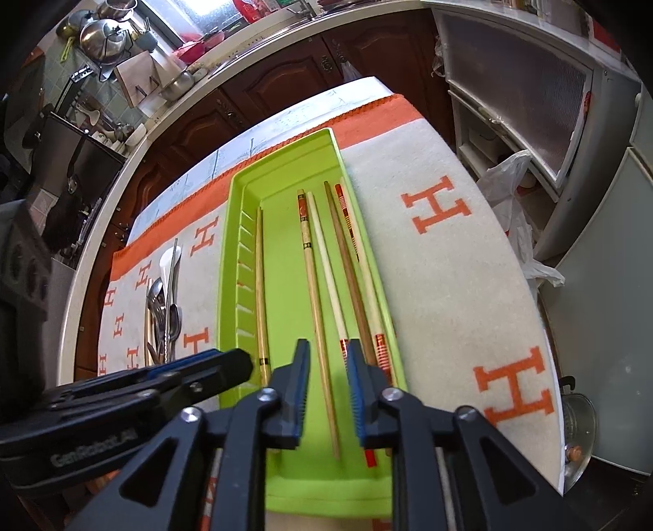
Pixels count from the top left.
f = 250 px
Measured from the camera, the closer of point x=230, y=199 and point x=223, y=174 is point x=230, y=199.
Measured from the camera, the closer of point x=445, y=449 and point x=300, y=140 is point x=445, y=449.
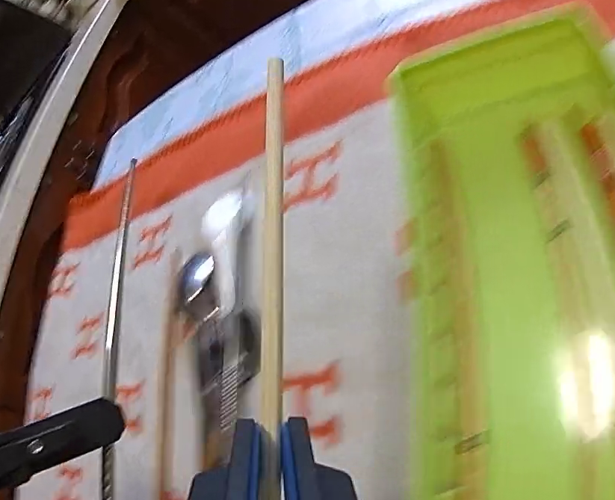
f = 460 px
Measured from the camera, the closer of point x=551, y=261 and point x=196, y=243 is point x=551, y=261.
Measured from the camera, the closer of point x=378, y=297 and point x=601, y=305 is point x=601, y=305.
